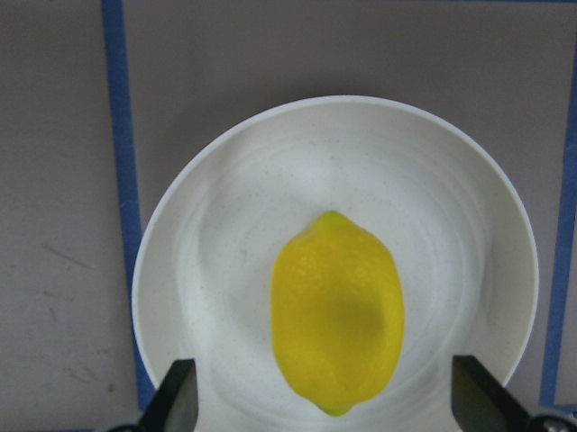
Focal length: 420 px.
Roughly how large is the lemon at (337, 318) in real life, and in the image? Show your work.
Actual size ≈ 8.9 cm
Edge pixels: (337, 212), (337, 415)
Apparent size = 415 - 212 = 203 px
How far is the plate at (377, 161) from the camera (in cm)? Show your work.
Actual size ≈ 19.1 cm
Edge pixels: (136, 263), (536, 263)
Apparent size = 536 - 136 = 400 px
Distance from the camera = focal length * actual size / apparent size = 420 * 19.1 / 400 = 20.1 cm
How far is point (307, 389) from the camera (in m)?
0.176
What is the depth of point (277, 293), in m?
0.181
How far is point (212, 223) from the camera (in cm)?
21.2
